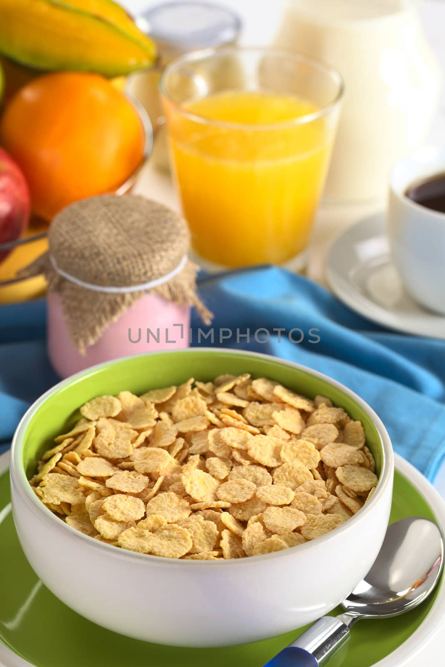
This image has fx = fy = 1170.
> the white bowl seen at [194, 583], width
Round it.
5 inches
> Width of the drinking glass seen at [250, 151] please. Round it.
3 inches
> Which is closer to the camera if you compare the corn flake seen at [101, 407] and the drinking glass seen at [250, 151]?
The corn flake
> I want to know how far the white bowl seen at [194, 583] is from the camera. Round it.
15 inches
